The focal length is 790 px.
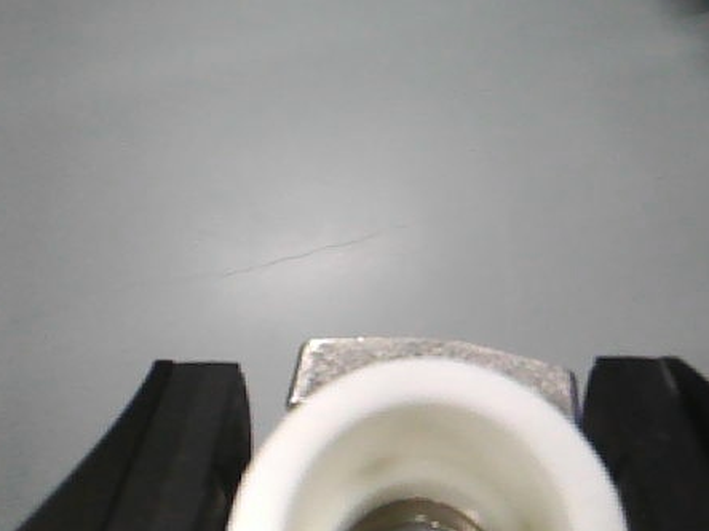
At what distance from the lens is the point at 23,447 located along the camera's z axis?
3.809ft

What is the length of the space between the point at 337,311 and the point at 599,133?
0.57 m

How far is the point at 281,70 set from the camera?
147.4cm

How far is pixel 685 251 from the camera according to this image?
1.26 m

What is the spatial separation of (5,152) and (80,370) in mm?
452

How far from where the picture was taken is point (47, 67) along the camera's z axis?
1.50 m

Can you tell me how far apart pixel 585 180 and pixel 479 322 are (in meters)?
0.32

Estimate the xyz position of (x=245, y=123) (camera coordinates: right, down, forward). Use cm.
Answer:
(-19.6, -25.5, 141.9)

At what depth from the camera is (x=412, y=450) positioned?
10.8 cm

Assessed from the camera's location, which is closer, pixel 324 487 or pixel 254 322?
pixel 324 487

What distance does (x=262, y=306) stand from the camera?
4.093 feet

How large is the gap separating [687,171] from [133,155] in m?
0.96

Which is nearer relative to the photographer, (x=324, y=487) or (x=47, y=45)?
(x=324, y=487)

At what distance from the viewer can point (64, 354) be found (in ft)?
4.01

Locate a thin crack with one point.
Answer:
(329, 247)

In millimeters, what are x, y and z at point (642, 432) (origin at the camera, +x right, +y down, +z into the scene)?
(35, 20, 95)

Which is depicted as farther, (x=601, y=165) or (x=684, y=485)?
(x=601, y=165)

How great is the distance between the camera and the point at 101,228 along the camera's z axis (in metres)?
1.33
